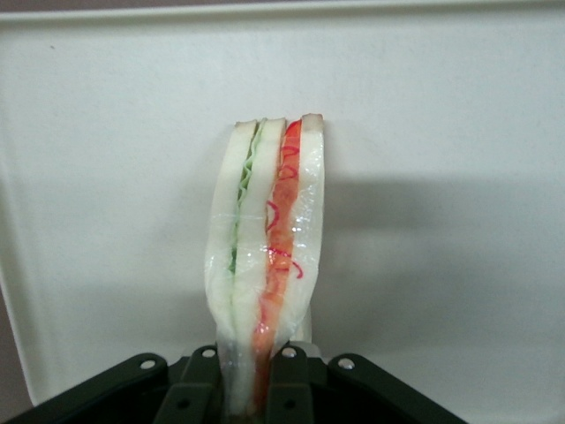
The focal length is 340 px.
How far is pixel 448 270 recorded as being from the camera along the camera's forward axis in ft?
0.687

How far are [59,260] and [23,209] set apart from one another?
3.7cm

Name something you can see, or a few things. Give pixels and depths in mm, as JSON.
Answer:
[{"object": "sandwich", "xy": [265, 247], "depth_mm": 135}, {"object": "tray", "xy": [442, 132], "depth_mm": 189}]

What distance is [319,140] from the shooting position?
0.539 feet

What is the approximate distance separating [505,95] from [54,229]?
0.275m

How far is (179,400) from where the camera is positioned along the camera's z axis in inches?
3.43

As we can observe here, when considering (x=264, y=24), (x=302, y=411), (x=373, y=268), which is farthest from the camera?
(x=373, y=268)

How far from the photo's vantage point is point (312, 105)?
0.618 feet

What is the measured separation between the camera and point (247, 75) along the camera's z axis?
7.31 inches

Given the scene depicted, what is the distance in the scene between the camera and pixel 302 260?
13.2cm

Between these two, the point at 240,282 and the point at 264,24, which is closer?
the point at 240,282

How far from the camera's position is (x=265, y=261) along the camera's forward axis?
132 millimetres

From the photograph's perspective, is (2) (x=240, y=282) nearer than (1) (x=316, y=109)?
Yes

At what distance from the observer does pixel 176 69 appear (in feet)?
0.611

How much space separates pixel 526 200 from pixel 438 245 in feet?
0.180

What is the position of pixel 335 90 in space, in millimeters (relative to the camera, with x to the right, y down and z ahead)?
(27, -69, 186)

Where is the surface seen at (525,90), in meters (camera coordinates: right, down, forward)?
(0.128, -0.067, 0.181)

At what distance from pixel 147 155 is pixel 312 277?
128 mm
